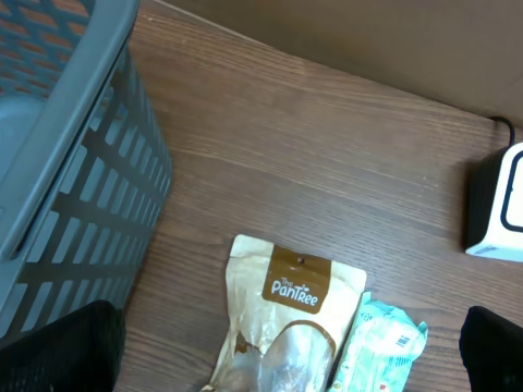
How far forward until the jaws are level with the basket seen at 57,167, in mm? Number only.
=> 55
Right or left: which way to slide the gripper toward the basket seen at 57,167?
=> left
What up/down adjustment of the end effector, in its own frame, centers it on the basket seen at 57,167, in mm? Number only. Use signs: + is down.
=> -23
